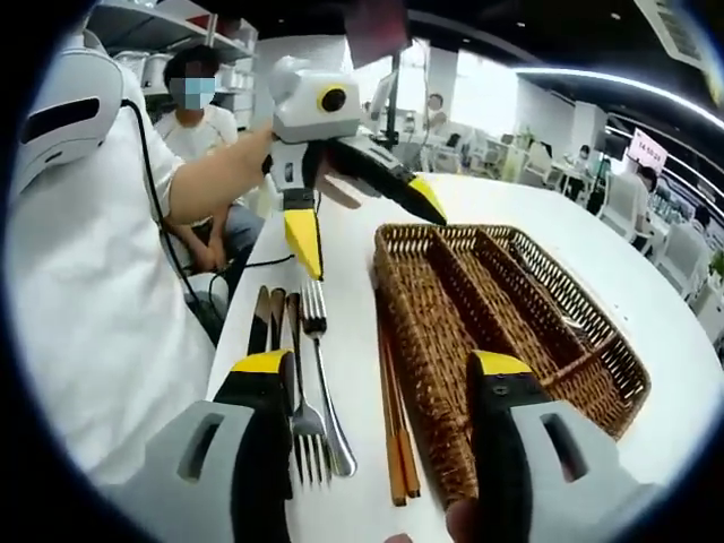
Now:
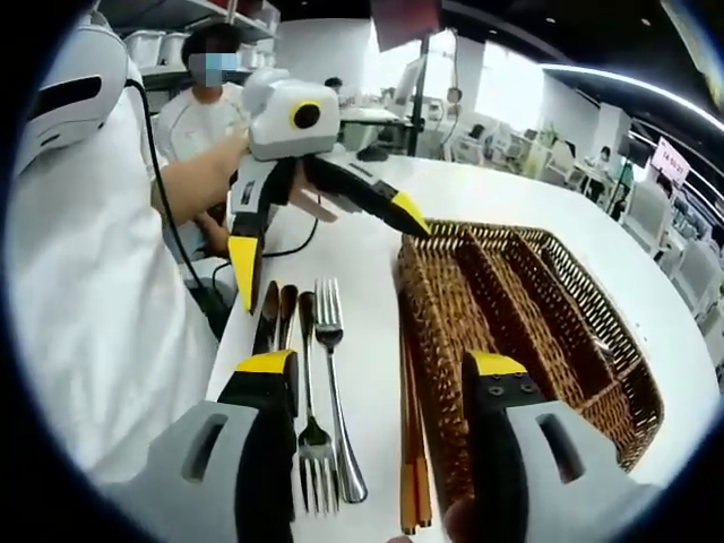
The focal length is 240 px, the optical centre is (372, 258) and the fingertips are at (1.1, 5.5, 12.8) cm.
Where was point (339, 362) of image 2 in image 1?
[325, 351]
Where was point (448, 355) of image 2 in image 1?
[417, 334]
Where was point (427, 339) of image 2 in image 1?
[399, 326]
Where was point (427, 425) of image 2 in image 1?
[406, 400]
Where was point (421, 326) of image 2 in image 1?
[394, 315]
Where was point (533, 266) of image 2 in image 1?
[500, 259]
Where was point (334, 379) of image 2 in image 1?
[321, 365]
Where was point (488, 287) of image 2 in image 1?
[456, 280]
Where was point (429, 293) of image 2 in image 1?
[399, 285]
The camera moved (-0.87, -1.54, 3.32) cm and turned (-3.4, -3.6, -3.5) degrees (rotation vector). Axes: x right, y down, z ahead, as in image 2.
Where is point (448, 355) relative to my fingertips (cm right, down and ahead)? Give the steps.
Match in image 1: (417, 334)
Lens distortion: too large to triangulate
Estimated depth ≈ 14.7 cm
Right of the camera ≈ 5.1 cm
Down from the camera ≈ 6.6 cm
Offset = (right, down, depth) − fingertips = (5.1, 6.6, 14.7) − (1.1, 5.5, 12.8) = (4.0, 1.1, 1.9) cm
Between the fingers? no
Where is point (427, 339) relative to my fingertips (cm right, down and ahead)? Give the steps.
Match in image 1: (399, 326)
Lens distortion: too large to triangulate
Estimated depth ≈ 18.3 cm
Right of the camera ≈ 4.4 cm
Down from the camera ≈ 6.6 cm
Offset = (right, down, depth) − fingertips = (4.4, 6.6, 18.3) − (1.1, 5.5, 12.8) = (3.3, 1.1, 5.5) cm
Between the fingers? no
